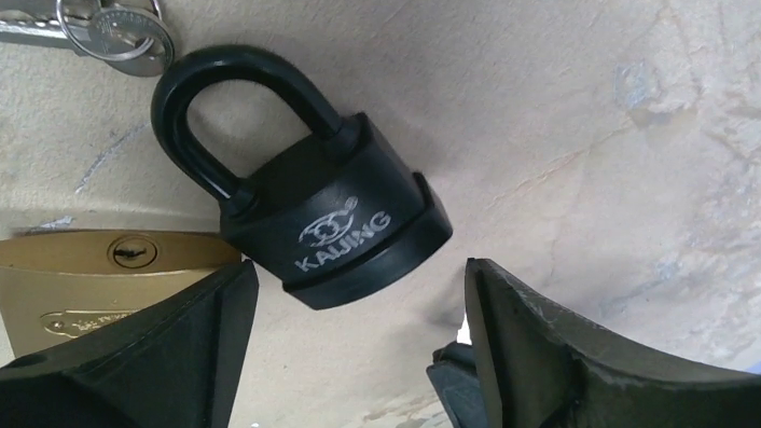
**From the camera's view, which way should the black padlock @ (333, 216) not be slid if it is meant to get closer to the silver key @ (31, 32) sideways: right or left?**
right

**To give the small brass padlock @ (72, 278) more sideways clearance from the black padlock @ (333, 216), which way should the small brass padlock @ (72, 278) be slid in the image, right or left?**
left

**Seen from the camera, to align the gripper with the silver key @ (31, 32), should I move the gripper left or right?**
left

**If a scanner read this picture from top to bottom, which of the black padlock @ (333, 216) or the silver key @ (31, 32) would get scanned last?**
the black padlock

